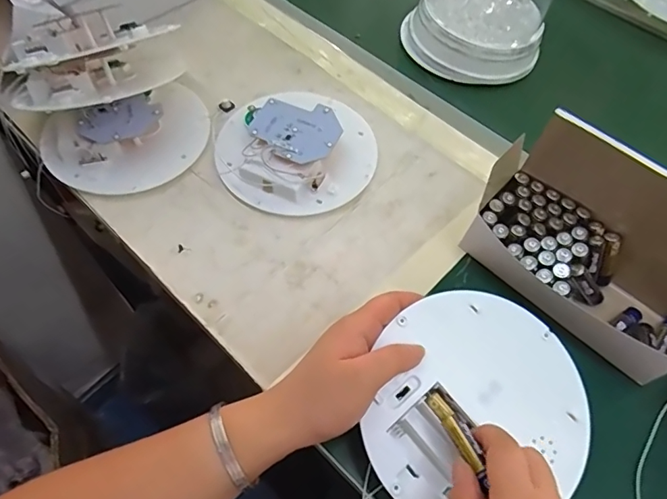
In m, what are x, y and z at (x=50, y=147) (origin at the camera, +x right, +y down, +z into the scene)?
(-0.255, -0.092, 0.427)

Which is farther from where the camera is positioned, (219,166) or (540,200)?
(219,166)

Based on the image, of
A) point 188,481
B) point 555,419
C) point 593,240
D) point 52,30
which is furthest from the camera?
point 52,30

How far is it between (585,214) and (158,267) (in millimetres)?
345

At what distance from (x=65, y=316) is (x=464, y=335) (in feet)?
2.471

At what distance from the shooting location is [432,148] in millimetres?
470

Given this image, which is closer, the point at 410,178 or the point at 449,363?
the point at 449,363

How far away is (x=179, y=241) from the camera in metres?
0.404

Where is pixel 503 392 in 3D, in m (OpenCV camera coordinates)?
(0.114, 0.096, 0.317)

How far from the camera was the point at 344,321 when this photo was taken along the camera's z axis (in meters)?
0.315

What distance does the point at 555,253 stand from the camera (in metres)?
0.359

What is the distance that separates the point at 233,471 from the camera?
0.289m

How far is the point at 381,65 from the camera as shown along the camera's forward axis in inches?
19.50

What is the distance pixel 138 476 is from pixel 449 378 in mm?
201

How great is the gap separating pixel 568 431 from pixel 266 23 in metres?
0.498

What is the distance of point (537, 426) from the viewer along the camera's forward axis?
12.27 inches

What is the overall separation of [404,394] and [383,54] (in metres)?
0.394

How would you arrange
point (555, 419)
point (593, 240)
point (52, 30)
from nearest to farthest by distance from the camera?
1. point (555, 419)
2. point (593, 240)
3. point (52, 30)

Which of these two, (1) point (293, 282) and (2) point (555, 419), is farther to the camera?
(1) point (293, 282)

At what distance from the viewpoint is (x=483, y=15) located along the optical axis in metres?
0.496

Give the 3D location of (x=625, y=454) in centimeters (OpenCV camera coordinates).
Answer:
(20.4, 14.3, 33.1)

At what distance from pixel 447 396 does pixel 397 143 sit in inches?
9.93

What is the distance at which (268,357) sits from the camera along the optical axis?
0.361 meters
